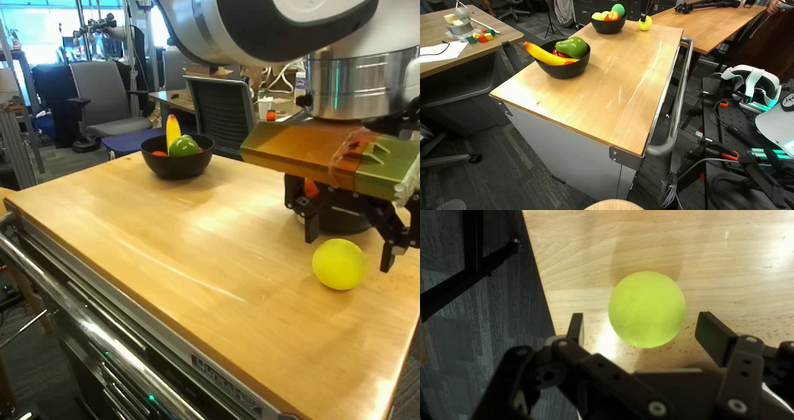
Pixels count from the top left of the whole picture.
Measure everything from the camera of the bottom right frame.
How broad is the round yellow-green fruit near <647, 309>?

0.06 m

